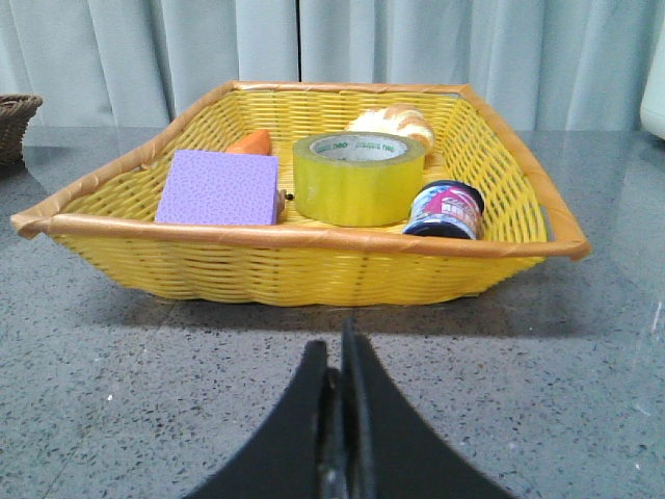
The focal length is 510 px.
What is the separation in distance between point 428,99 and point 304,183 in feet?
0.80

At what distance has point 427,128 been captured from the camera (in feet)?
1.68

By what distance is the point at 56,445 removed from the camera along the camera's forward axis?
0.21m

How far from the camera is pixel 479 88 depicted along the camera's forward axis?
71.7 centimetres

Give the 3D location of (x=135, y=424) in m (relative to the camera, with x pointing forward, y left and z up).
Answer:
(0.223, 0.084, -0.081)

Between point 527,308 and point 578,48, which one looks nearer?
point 527,308

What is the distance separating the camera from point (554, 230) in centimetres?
26.5

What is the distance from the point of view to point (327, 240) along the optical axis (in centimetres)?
24.5

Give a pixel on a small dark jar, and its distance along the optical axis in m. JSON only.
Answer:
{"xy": [445, 210], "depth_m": 0.302}

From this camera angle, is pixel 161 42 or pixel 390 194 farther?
pixel 161 42

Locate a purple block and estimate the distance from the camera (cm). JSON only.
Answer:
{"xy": [219, 188], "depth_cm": 28.3}

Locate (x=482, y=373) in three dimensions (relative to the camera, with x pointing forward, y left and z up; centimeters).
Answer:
(25.0, -7.5, -6.6)

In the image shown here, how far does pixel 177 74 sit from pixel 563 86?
21.39 inches

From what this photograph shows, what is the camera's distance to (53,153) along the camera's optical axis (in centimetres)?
64.0

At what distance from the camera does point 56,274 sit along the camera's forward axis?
349mm

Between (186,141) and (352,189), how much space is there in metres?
0.18

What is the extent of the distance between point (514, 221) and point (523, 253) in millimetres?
76

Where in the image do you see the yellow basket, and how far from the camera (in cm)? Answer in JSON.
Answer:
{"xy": [312, 264], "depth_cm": 26.2}

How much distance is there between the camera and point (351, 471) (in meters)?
0.10

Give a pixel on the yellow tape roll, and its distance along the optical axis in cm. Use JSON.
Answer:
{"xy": [360, 177], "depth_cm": 38.5}
